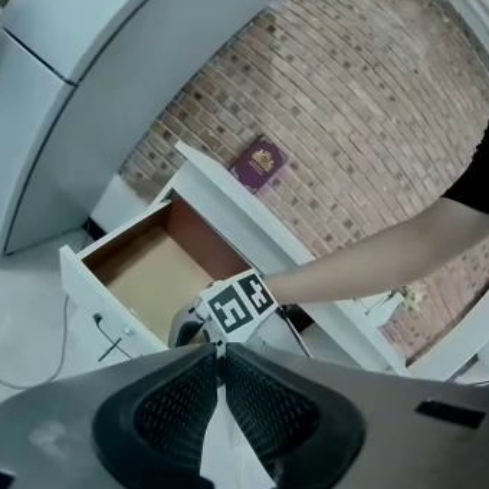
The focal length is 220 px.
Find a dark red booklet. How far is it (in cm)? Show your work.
Position in the image: (261, 160)
Endpoints: (245, 150), (271, 176)
Span in the image = sqrt((271 - 245)^2 + (176 - 150)^2) = 37 px
Actual span ≈ 16.0 cm
Distance from the camera = focal length * actual span / span in the image = 220 * 16.0 / 37 = 95.1 cm
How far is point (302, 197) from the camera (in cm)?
95.0
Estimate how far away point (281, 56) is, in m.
0.787
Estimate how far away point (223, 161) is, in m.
0.955
